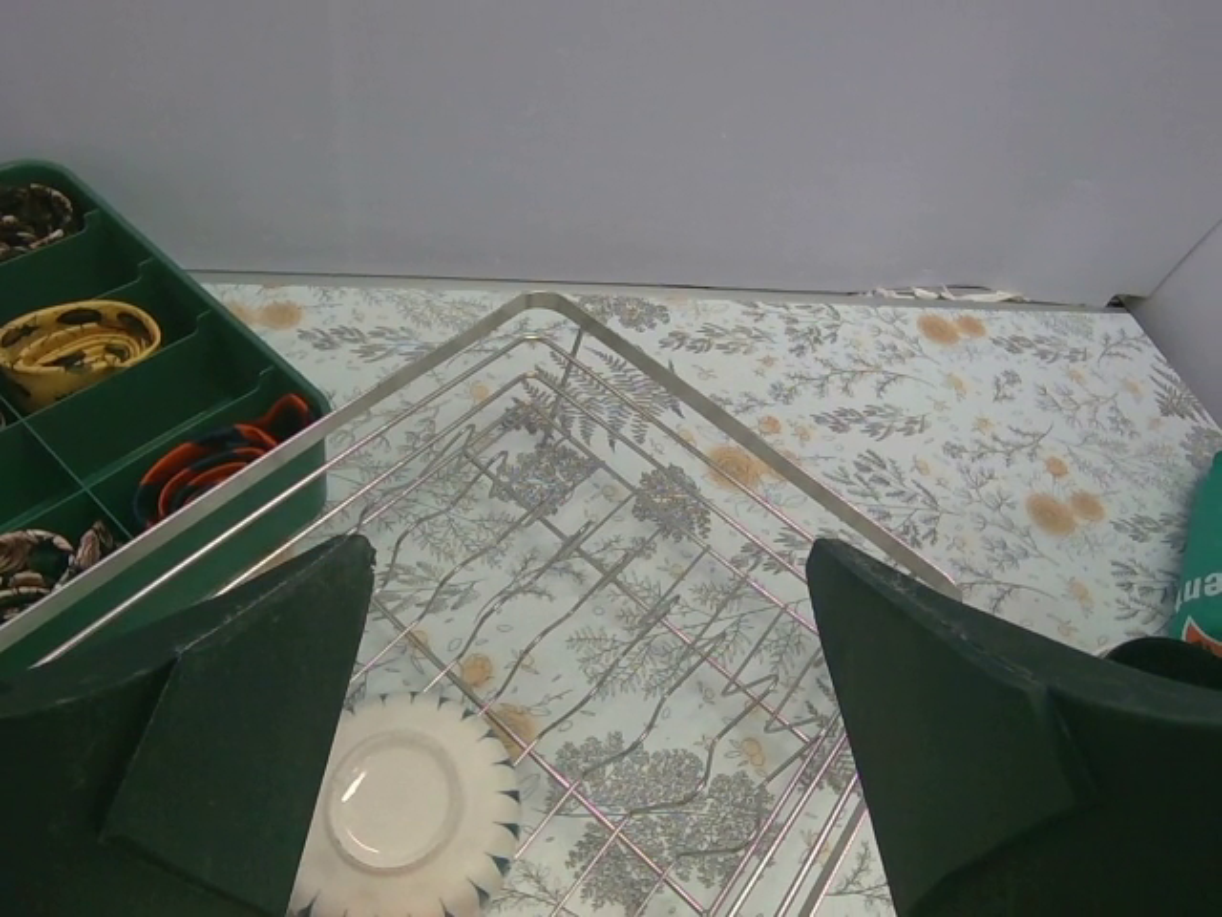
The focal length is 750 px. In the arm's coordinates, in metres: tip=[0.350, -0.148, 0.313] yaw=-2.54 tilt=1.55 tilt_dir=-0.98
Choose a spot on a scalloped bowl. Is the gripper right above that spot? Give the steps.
Scalloped bowl: at (411, 812)
Going straight down, the gripper lands at: (483, 821)
Gap right in the picture ≈ -0.030 m
Gap up in the picture ≈ 0.001 m
Picture right, in the arm's axes = (cos(yaw), sin(yaw)) = (cos(-2.54), sin(-2.54)) = (-0.824, -0.566)
Picture up, in the arm's axes = (-sin(yaw), cos(yaw)) = (0.566, -0.824)
Move = gap right · picture right + gap up · picture up = -0.030 · (-0.824, -0.566) + 0.001 · (0.566, -0.824) = (0.025, 0.016) m
Goal = tip + move = (0.350, -0.148) + (0.025, 0.016) = (0.375, -0.132) m
Distance to move = √(0.025² + 0.016²) = 0.030 m
Lined up (within 0.02 m)? 0.030 ≥ 0.02, so no
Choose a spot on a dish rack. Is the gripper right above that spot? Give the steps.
Dish rack: at (545, 302)
Going straight down, the gripper lands at: (483, 821)
Gap right in the picture ≈ 0.007 m
Gap up in the picture ≈ 0.285 m
Picture right, in the arm's axes = (cos(yaw), sin(yaw)) = (cos(-2.54), sin(-2.54)) = (-0.824, -0.566)
Picture up, in the arm's axes = (-sin(yaw), cos(yaw)) = (0.566, -0.824)
Move = gap right · picture right + gap up · picture up = 0.007 · (-0.824, -0.566) + 0.285 · (0.566, -0.824) = (0.156, -0.239) m
Goal = tip + move = (0.350, -0.148) + (0.156, -0.239) = (0.506, -0.387) m
Distance to move = √(0.156² + (-0.239)²) = 0.285 m
Lined up (within 0.02 m)? 0.285 ≥ 0.02, so no
